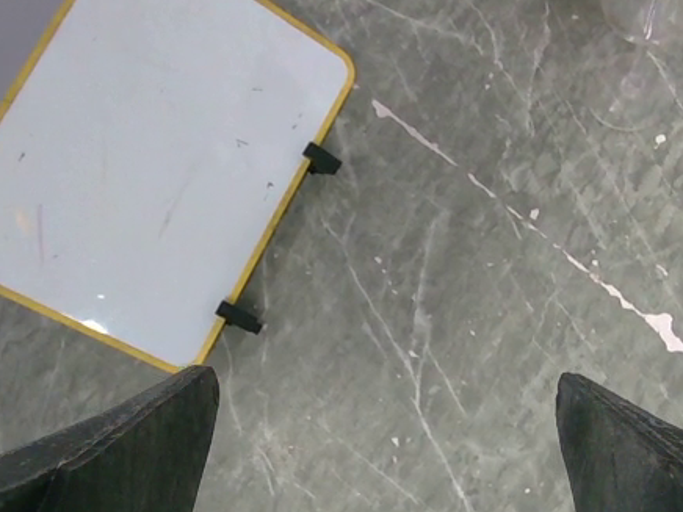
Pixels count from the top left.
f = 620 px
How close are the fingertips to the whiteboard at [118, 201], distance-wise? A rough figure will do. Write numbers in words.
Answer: three hundred eighty-seven millimetres
